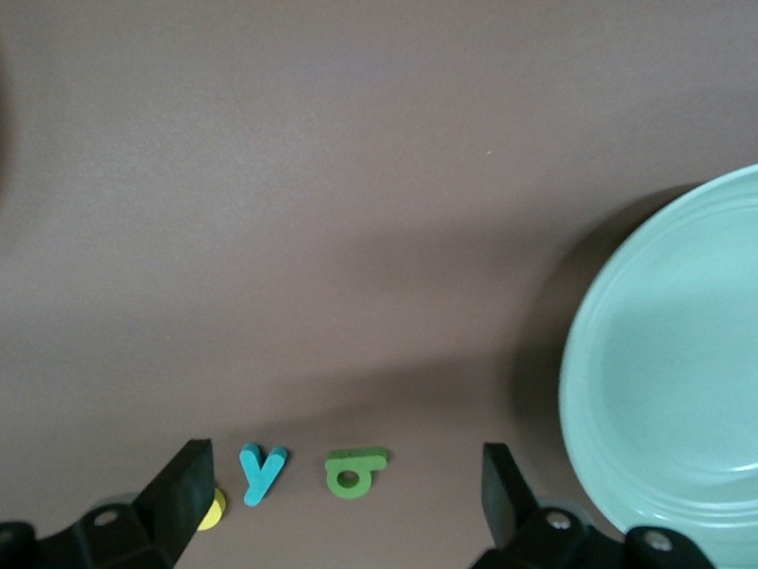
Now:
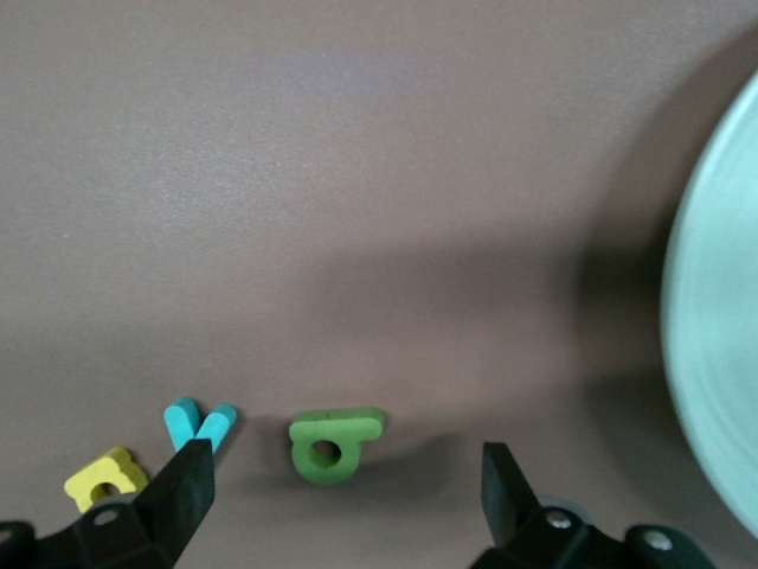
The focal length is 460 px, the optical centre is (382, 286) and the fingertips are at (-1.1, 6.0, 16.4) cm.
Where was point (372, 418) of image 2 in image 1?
[379, 455]
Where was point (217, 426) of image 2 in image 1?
[274, 463]
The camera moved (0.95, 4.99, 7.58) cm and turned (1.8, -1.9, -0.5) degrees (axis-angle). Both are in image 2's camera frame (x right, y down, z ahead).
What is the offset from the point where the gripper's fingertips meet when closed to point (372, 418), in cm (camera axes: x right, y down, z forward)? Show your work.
In image 1: (379, 455)
Lens distortion: small
With the camera's turn undone = (379, 455) rotated by (-1.8, 1.9, 0.5) degrees = (393, 472)
Parallax in y = 472 - 418 = 54 px
Pixels from centre = 472 - 286 = 186 px
Depth = (focal length * move down - pixels from centre * move ahead) / parallax = (460 * 4.99 - 186 * 7.58) / 54 = (2295.4 - 1409.88) / 54 = 885.52 / 54 = 16.4 cm
Right of the camera = (x - centre x) * depth / focal length = (372 - 382) * 16.4 / 460 = -0.4 cm
Down from the camera = (y - centre y) * depth / focal length = (418 - 286) * 16.4 / 460 = 4.7 cm
Offset = (right, down, depth) - fingertips = (-0.4, 4.7, 16.4) - (-1.1, 6.0, 16.4) = (0.7, -1.3, 0.0) cm
Is that point where the fingertips would close? maybe
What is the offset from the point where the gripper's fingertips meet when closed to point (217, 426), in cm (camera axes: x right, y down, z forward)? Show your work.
In image 1: (274, 463)
Lens distortion: small
With the camera's turn undone = (274, 463) rotated by (-1.8, 1.9, 0.5) degrees = (287, 478)
Parallax in x = 287 - 217 = 70 px
Pixels from centre = 287 - 382 = -95 px
Depth = (focal length * move right - pixels from centre * move ahead) / parallax = (460 * 0.95 - (-95) * 7.58) / 70 = (437 - (-720.1)) / 70 = 1157.1 / 70 = 16.5 cm
Right of the camera = (x - centre x) * depth / focal length = (217 - 382) * 16.5 / 460 = -5.9 cm
Down from the camera = (y - centre y) * depth / focal length = (426 - 286) * 16.5 / 460 = 5.0 cm
Offset = (right, down, depth) - fingertips = (-5.9, 5.0, 16.5) - (-1.1, 6.0, 16.4) = (-4.8, -1.0, 0.1) cm
Is that point where the fingertips would close? maybe
